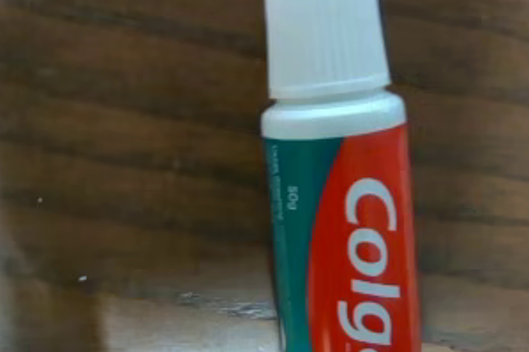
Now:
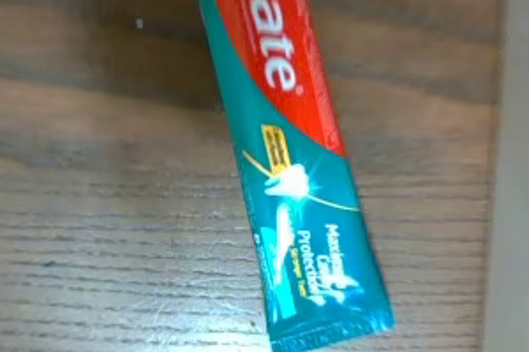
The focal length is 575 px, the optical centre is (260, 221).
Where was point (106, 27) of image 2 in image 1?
[38, 283]
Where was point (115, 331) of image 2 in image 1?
out of view
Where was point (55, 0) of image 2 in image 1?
out of view
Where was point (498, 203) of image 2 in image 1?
out of view
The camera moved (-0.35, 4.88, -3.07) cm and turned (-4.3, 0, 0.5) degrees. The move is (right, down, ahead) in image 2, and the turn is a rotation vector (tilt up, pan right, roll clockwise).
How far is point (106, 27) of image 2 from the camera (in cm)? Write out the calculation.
Match in image 1: (38, 283)
Lens distortion: small
Corrected for the turn = (38, 283) rotated by (4.3, 0, -0.5) degrees = (40, 242)
Parallax in y = 242 - 27 = 215 px
Pixels from centre = 242 - 221 = 21 px
Depth = (focal length * move down - pixels from centre * move ahead) / parallax = (575 * 4.88 - 21 * (-3.07)) / 215 = (2806 - (-64.47)) / 215 = 2870.47 / 215 = 13.4 cm
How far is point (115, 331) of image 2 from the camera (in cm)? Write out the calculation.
Match in image 1: out of view, so can't triangulate
Depth: about 15.4 cm
